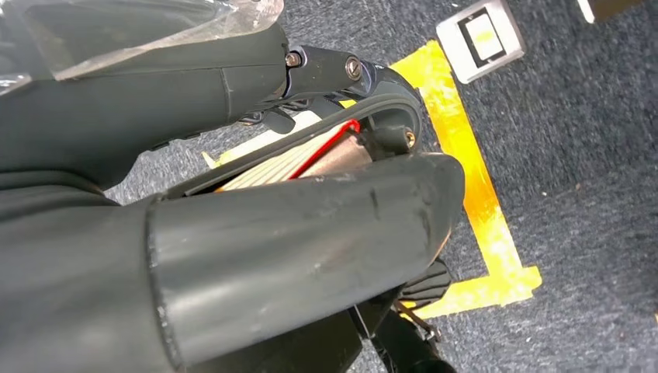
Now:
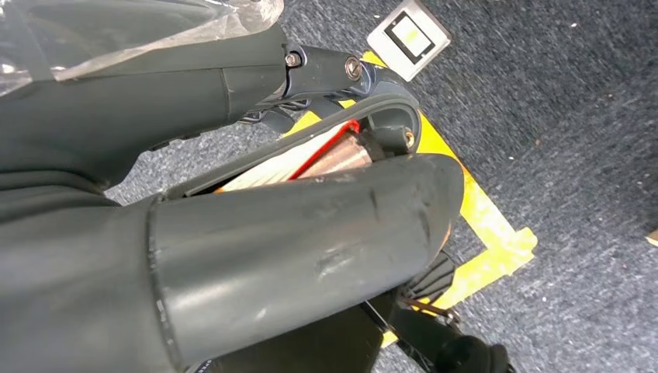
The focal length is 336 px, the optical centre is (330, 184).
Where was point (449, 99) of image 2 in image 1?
[501, 114]
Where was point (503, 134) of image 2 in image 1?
[545, 167]
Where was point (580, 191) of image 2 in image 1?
[603, 248]
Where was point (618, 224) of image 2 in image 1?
[631, 293]
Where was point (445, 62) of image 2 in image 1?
[510, 75]
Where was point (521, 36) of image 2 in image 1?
[601, 70]
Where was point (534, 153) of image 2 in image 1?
[570, 196]
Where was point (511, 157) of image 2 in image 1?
[545, 193]
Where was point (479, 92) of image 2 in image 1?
[535, 117]
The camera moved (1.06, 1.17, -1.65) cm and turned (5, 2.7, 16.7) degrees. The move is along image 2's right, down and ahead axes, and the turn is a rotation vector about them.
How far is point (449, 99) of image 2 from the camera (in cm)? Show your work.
Match in image 1: (501, 114)
Lens distortion: small
Corrected for the turn = (501, 114) rotated by (-5, -2.7, -16.7) degrees = (457, 103)
Disparity in x = 457 - 449 = 8 px, too small to triangulate
Depth by eye: about 68.1 cm
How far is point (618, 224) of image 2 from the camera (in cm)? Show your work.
Match in image 1: (631, 293)
Lens distortion: small
Corrected for the turn = (631, 293) rotated by (-5, -2.7, -16.7) degrees = (631, 232)
Disparity in x = 631 - 618 = 13 px
Pixels from centre = 631 - 330 = 301 px
Depth = (focal length * move right - pixels from centre * move ahead) / disparity = (336 * 1.06 - 301 * (-1.65)) / 13 = (356.16 - (-496.65)) / 13 = 852.81 / 13 = 65.6 cm
